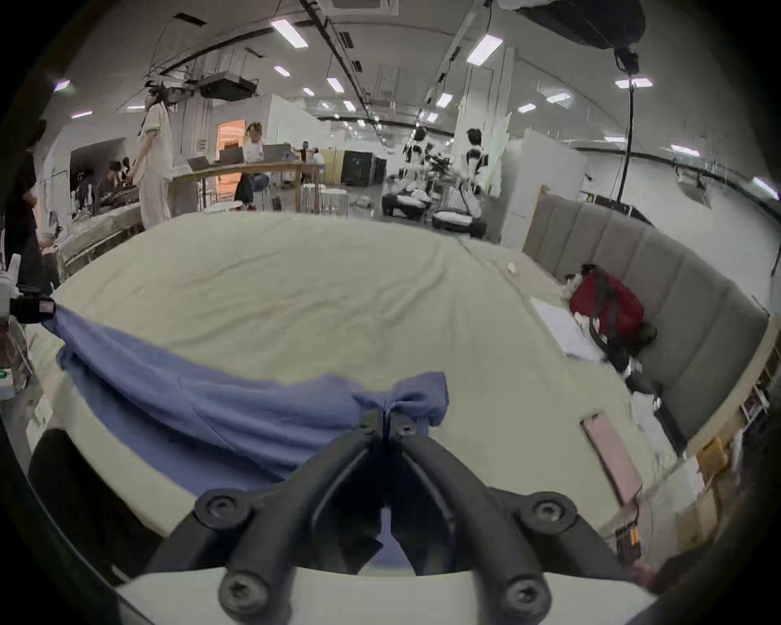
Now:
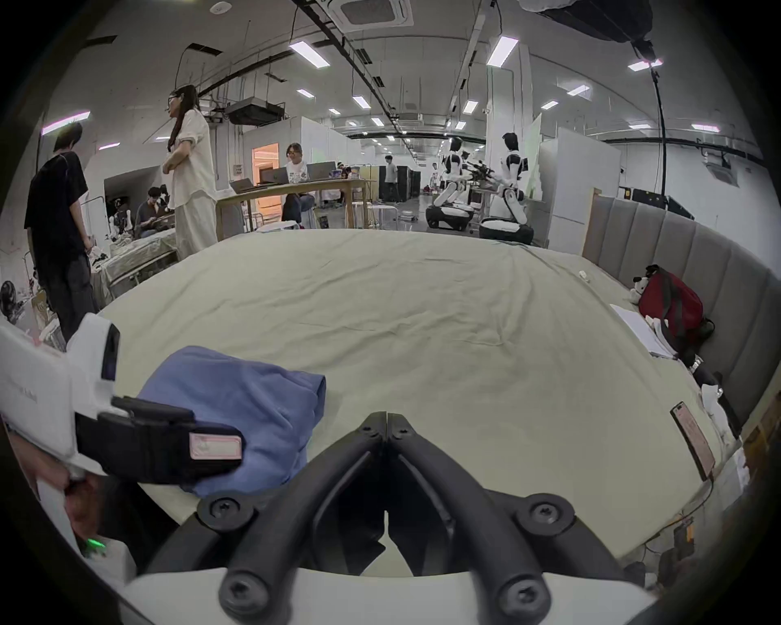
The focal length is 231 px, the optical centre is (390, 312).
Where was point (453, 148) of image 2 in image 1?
[416, 138]
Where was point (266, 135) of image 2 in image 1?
[235, 111]
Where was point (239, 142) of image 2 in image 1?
[207, 116]
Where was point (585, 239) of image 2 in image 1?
[527, 234]
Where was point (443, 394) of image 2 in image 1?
[287, 371]
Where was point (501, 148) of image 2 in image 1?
[464, 142]
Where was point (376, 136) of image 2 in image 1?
[347, 120]
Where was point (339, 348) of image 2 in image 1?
[219, 325]
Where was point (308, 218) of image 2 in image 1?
[261, 198]
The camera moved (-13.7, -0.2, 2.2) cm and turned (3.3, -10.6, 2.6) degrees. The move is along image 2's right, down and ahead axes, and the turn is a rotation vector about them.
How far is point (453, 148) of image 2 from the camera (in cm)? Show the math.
Same point in image 1: (416, 138)
Lens distortion: too large to triangulate
Estimated depth ≈ 295.0 cm
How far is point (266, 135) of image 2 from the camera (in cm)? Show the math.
Same point in image 1: (235, 111)
Lens distortion: too large to triangulate
Estimated depth ≈ 495.2 cm
